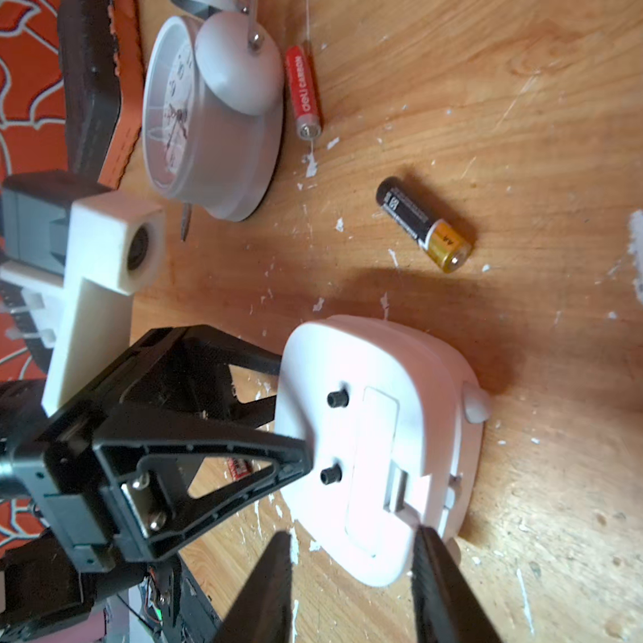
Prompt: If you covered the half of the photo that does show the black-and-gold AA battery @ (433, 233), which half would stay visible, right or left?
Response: Left.

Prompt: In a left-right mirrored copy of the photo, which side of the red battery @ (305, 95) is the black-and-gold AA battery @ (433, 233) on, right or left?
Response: Left.

